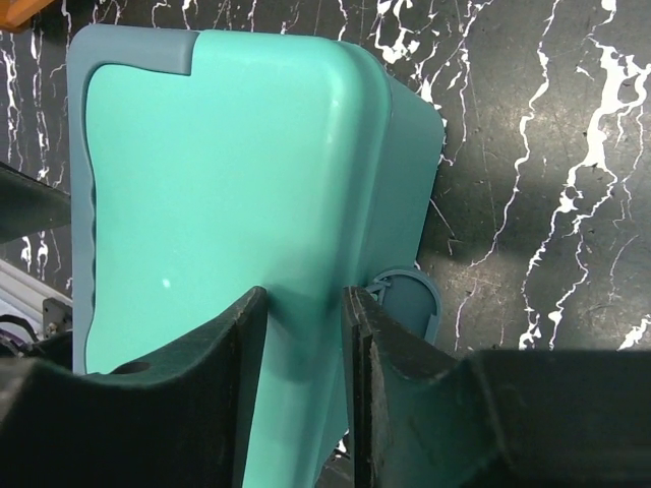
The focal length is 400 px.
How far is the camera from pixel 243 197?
147mm

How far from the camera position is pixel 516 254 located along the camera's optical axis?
0.249 metres

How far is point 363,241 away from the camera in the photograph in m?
0.148

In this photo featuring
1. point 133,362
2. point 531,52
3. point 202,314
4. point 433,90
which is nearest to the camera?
point 133,362

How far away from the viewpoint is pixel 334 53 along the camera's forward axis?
125 millimetres

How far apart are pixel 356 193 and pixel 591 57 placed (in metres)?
0.177

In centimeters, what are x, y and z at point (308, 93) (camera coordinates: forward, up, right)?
(12.7, 4.9, -0.6)

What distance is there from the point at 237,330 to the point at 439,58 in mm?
225

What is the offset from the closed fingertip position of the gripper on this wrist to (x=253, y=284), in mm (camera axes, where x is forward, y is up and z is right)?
(2, 3, -19)

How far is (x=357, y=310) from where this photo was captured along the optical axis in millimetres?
114

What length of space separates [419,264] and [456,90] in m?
0.115

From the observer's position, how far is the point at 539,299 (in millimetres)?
247

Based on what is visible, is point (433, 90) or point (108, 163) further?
point (433, 90)

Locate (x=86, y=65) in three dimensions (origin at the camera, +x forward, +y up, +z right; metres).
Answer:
(0.174, 0.080, -0.105)

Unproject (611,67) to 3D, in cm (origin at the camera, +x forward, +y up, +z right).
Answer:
(21.1, 9.6, 15.2)

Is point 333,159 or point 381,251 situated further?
point 381,251

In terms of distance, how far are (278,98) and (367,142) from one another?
0.033 meters

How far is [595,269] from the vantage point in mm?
230

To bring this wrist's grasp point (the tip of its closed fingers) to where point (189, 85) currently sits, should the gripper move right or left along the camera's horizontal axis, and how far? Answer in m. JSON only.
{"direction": "left", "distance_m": 0.043}

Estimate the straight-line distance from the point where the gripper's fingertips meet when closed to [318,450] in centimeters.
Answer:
7.9

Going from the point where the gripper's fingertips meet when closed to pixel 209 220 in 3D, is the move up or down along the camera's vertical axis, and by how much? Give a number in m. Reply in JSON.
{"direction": "up", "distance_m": 0.028}

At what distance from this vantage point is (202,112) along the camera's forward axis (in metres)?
0.149

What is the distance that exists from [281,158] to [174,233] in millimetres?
62

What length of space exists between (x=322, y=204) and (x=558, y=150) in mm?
171

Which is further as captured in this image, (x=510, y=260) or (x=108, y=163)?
(x=510, y=260)

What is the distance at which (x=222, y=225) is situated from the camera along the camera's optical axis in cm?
15.4

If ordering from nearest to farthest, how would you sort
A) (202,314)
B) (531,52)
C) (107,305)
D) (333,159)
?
(333,159)
(202,314)
(107,305)
(531,52)
